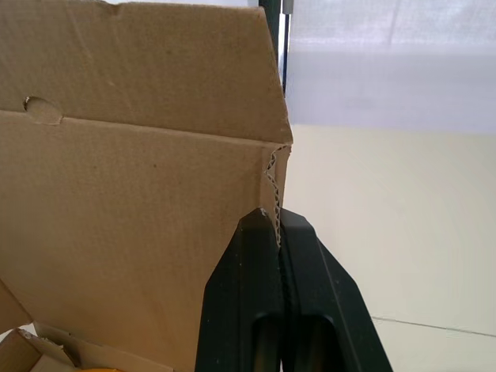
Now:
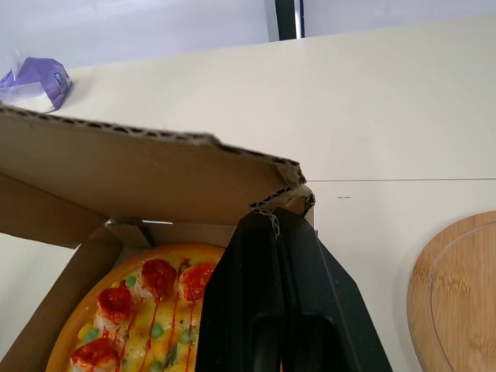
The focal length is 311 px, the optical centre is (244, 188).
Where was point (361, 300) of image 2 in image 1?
on the gripper
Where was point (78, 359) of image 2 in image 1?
out of view
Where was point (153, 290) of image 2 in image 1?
out of view
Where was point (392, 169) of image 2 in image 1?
hidden
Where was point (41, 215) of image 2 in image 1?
out of view
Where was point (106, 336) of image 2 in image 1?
out of view
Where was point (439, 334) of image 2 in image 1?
out of view
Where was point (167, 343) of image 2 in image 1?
out of view
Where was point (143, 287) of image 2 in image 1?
out of view
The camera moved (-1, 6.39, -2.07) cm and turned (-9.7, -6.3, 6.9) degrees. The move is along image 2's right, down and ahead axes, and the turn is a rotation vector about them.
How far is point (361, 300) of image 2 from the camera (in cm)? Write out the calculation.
In image 1: it moves with the camera, so can't triangulate
Estimated depth ≈ 6.4 cm
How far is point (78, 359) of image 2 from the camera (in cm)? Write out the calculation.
In image 1: out of view, so can't triangulate
Estimated depth ≈ 20.8 cm
